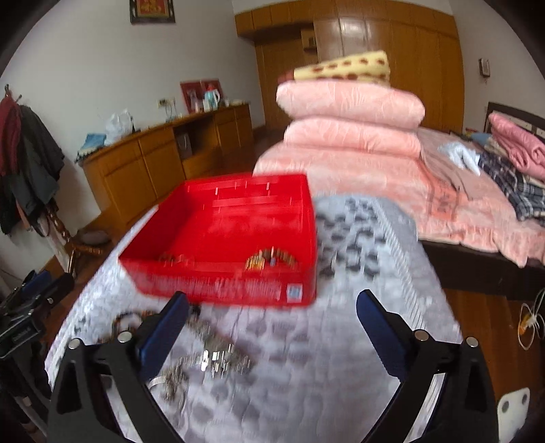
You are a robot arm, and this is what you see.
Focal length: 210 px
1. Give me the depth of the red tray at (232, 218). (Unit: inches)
15.2 in.
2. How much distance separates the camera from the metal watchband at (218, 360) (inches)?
7.0 in.
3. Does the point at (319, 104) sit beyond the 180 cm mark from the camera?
No.
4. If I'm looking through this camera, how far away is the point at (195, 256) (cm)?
31.1 cm.
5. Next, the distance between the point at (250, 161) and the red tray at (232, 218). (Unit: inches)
77.7 in.
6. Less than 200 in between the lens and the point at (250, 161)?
Yes.
